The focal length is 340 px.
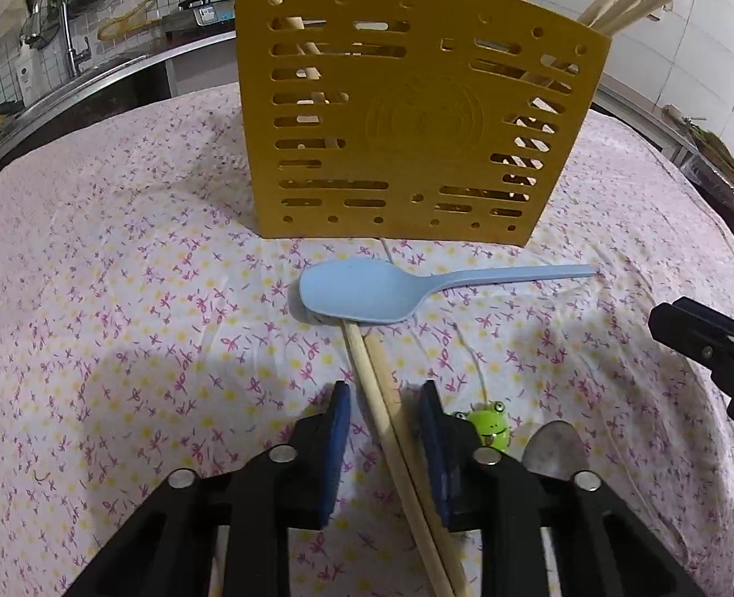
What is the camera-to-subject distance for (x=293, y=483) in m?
0.072

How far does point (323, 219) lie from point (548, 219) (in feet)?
0.497

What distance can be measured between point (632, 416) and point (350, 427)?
14.0 cm

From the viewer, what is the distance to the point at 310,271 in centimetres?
14.8

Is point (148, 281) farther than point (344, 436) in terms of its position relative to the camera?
Yes

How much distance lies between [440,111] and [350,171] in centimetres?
4.8

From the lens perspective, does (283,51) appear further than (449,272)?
No

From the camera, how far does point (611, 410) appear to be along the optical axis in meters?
0.125

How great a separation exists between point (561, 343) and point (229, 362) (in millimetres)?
154

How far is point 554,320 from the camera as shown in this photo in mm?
153

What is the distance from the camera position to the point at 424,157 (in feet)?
0.457

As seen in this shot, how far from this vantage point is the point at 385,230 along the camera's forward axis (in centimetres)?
17.1

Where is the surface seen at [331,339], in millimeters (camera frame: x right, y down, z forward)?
(-15, 17, 139)

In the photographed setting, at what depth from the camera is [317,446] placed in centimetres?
8.4

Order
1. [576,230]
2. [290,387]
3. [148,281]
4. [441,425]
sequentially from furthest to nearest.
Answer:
1. [576,230]
2. [148,281]
3. [290,387]
4. [441,425]

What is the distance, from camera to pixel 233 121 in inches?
9.64

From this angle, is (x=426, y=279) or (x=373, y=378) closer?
(x=373, y=378)

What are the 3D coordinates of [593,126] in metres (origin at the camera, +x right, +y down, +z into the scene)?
(0.319, -0.252, 0.357)

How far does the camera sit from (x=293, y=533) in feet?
0.305

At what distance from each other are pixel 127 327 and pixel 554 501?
7.04 inches

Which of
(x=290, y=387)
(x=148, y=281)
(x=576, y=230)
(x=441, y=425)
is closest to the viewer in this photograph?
(x=441, y=425)

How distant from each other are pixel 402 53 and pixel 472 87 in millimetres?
32

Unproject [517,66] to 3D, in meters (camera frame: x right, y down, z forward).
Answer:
(0.058, -0.094, 0.101)
